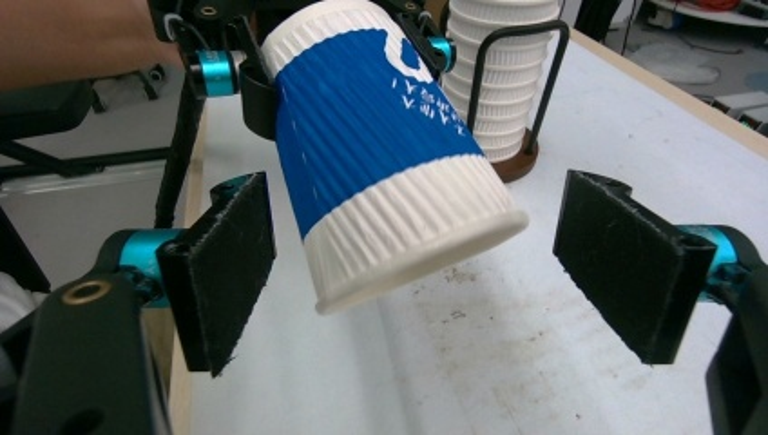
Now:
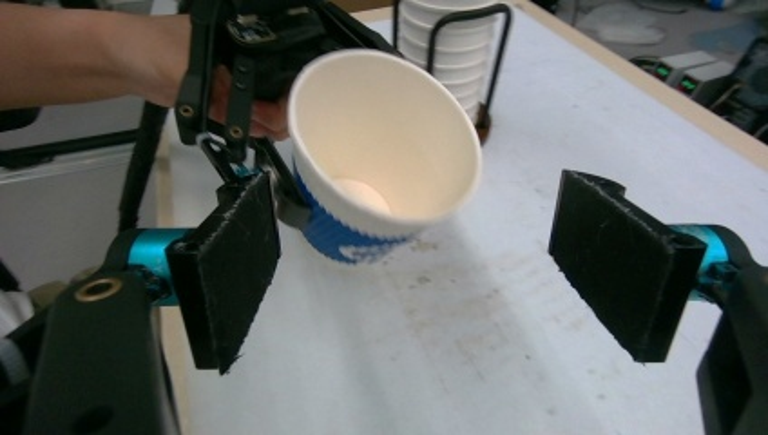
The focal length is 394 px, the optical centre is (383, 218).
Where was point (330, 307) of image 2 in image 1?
[353, 336]
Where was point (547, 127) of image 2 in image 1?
[600, 157]
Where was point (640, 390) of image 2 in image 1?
out of view
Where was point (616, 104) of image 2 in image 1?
[678, 136]
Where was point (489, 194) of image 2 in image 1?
[535, 225]
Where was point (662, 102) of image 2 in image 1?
[731, 136]
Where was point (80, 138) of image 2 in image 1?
[130, 151]
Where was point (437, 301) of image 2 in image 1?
[473, 340]
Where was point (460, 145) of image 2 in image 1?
moved
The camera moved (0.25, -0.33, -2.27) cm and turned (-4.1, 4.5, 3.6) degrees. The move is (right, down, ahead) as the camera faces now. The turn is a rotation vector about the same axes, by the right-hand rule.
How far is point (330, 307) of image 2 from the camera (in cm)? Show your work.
Same point in image 1: (353, 336)
Lens distortion: small
With the camera's turn undone = (353, 336) rotated by (4.1, -4.5, -3.6) degrees = (329, 309)
Shift in y = 309 - 307 = 2 px, too small to triangulate
Estimated depth ≈ 26.7 cm
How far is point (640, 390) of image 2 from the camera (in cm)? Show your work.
Same point in image 1: out of view, so can't triangulate
Estimated depth ≈ 23.1 cm
